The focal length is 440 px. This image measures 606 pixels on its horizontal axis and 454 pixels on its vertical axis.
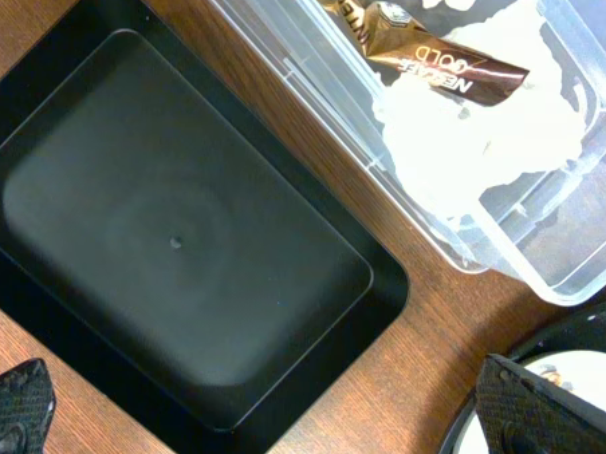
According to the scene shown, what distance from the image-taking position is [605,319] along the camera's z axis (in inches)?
14.36

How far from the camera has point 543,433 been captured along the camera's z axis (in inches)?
3.03

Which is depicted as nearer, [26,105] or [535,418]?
[535,418]

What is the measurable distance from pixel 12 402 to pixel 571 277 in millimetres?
267

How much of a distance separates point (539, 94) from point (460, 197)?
0.488 ft

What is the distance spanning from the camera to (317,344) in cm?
32.1

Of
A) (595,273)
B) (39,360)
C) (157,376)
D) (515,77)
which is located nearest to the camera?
(39,360)

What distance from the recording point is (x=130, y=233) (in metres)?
0.287

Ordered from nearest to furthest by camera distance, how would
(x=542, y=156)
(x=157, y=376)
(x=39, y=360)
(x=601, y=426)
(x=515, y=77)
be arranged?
(x=601, y=426) < (x=39, y=360) < (x=515, y=77) < (x=157, y=376) < (x=542, y=156)

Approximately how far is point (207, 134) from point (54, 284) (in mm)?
145

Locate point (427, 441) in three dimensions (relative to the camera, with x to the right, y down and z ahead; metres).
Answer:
(0.097, 0.170, 0.351)

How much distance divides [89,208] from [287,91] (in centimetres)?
15.6

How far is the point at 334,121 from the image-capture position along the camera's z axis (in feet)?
1.004

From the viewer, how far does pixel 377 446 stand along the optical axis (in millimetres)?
343

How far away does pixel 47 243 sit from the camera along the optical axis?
0.906 feet

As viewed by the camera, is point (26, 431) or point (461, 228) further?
point (461, 228)

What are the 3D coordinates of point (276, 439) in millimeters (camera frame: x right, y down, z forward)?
(-18, 139, 283)

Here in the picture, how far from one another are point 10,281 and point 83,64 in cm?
14.8

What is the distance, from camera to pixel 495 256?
0.276 metres

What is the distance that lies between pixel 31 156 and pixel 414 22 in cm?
26.2

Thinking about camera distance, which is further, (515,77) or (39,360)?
(515,77)

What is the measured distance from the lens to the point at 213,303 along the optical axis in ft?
0.995

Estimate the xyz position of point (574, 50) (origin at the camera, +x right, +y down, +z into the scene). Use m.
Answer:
(0.198, -0.130, 0.333)
